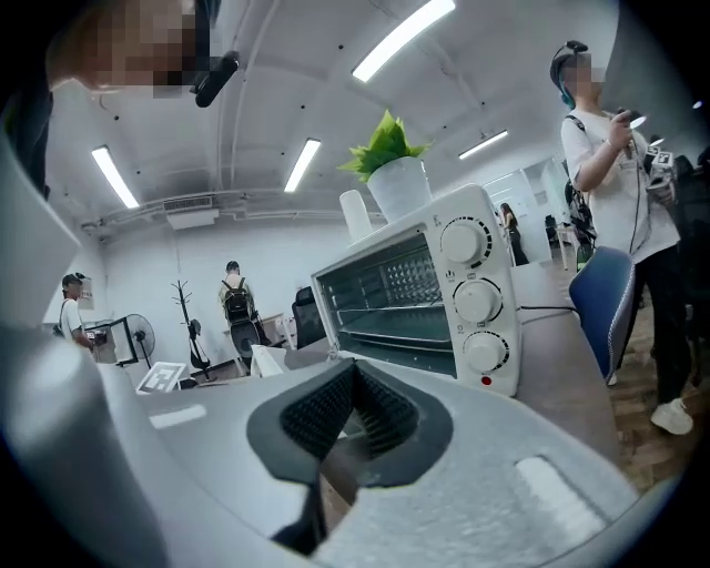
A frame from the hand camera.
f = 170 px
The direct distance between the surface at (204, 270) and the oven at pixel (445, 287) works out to 3.97 meters.
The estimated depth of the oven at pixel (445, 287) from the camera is 0.18 meters.
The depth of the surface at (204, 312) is 2.54 meters.
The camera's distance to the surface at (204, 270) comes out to 2.66 meters.
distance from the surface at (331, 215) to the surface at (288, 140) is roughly 2.11 meters
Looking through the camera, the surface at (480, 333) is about 0.15 meters away.
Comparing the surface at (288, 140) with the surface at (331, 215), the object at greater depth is the surface at (331, 215).
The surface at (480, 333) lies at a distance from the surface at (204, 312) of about 3.90 meters.
